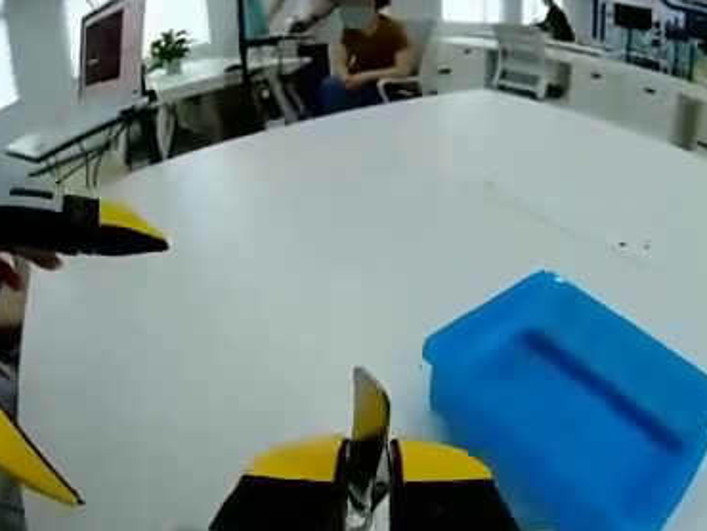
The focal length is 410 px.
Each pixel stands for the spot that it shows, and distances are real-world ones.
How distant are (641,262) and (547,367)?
0.664 ft

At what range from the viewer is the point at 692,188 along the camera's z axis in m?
0.49

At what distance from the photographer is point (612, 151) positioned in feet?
2.02

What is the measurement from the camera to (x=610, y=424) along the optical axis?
0.21m

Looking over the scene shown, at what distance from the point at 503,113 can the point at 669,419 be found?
0.78 meters

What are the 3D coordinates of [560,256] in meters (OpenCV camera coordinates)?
(0.209, -0.006, 0.370)

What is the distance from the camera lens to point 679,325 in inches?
10.71

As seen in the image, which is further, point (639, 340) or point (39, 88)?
point (39, 88)

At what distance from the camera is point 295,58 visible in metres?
2.03

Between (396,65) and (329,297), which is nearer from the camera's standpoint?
(329,297)

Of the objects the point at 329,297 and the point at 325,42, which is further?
the point at 325,42

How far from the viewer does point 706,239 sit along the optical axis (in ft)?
1.21

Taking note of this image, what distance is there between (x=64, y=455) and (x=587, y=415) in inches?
14.26

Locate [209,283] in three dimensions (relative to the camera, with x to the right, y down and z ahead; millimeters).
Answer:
(-139, 19, 373)

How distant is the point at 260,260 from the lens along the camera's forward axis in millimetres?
401

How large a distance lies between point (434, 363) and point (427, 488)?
0.486 ft

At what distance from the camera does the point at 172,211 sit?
51.0 cm

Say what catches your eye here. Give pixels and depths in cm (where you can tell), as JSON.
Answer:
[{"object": "container", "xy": [572, 405], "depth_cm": 23.0}, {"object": "tweezers", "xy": [365, 423]}]
